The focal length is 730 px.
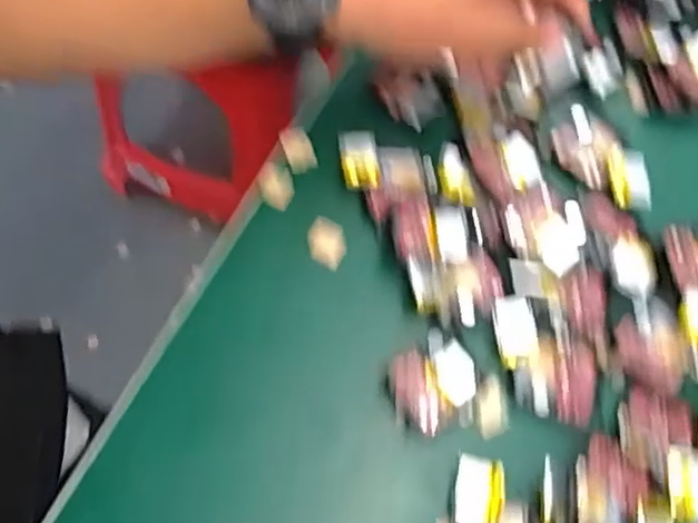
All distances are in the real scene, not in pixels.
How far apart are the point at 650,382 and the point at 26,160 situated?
107.5cm

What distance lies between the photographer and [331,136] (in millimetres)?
412

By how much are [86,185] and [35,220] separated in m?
0.099

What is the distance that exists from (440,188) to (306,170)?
0.248 feet

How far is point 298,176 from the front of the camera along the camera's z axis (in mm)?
409

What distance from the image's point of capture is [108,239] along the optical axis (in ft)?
3.878

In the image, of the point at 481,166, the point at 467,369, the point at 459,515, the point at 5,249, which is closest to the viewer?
the point at 459,515

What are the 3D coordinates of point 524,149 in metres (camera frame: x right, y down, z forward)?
(0.096, -0.062, 0.403)

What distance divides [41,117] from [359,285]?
96.7 centimetres

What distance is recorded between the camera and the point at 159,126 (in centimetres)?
122.4

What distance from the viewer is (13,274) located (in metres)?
1.149

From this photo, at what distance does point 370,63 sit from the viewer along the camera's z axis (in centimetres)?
42.4

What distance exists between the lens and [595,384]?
359 mm

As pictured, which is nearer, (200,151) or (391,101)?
(391,101)

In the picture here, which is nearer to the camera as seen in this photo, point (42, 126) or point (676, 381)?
point (676, 381)

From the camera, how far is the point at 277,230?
1.288ft

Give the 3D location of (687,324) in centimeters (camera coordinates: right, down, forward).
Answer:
(16.8, 3.1, 37.2)

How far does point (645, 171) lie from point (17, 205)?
3.379ft

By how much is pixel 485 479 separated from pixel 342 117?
0.693 ft

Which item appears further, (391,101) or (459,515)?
(391,101)

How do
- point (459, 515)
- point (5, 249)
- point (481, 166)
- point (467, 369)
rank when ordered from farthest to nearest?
point (5, 249) > point (481, 166) > point (467, 369) > point (459, 515)

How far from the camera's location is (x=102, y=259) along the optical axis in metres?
1.175

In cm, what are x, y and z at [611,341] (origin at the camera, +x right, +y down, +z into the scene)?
(12.9, 3.9, 36.7)
